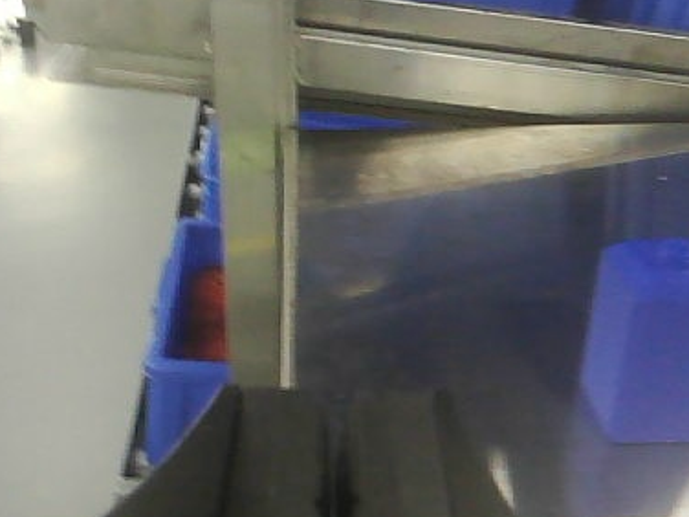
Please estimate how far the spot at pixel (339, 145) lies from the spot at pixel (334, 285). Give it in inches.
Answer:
8.7
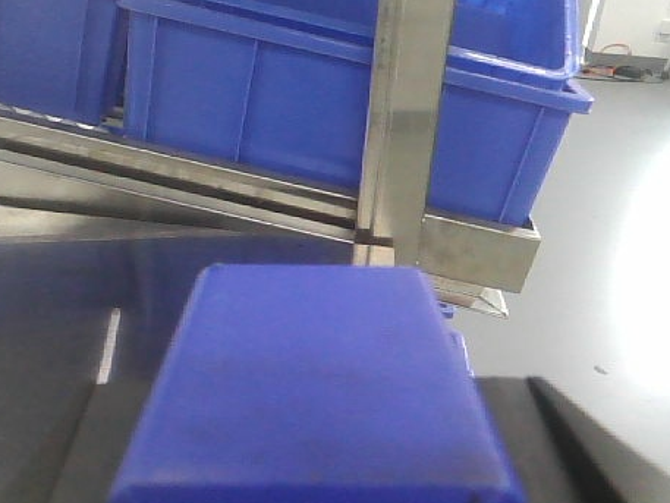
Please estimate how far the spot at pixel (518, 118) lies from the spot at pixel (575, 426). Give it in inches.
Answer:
26.1
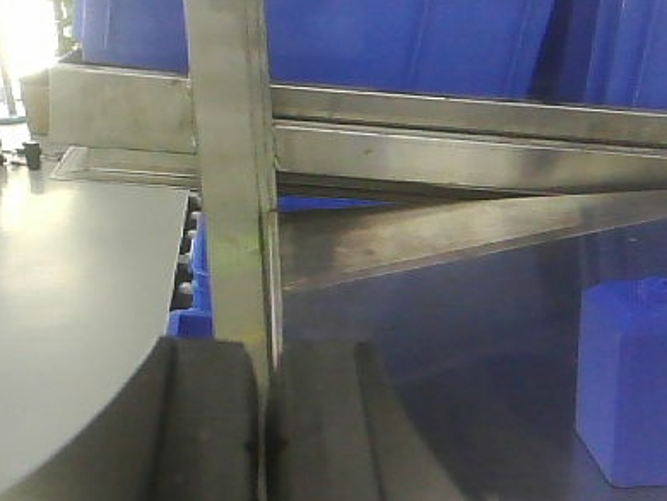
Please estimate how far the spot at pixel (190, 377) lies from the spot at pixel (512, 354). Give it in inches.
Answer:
15.0
